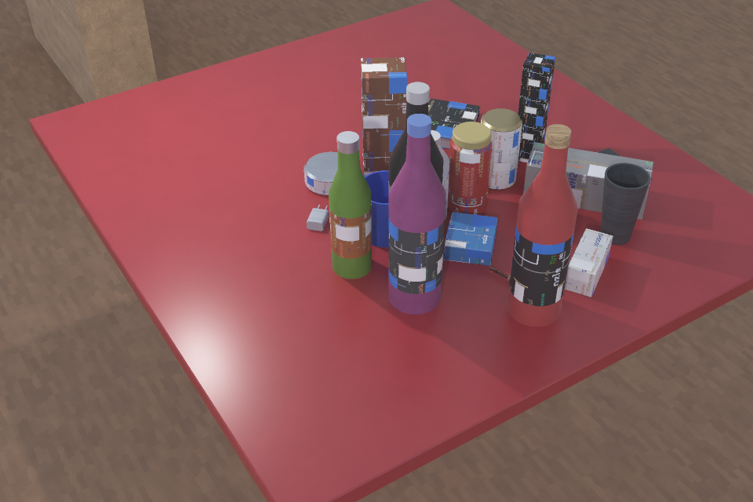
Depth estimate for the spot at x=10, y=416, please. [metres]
2.17 m.
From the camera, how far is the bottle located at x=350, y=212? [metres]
1.31 m.
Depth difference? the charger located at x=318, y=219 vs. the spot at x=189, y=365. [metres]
0.21 m.
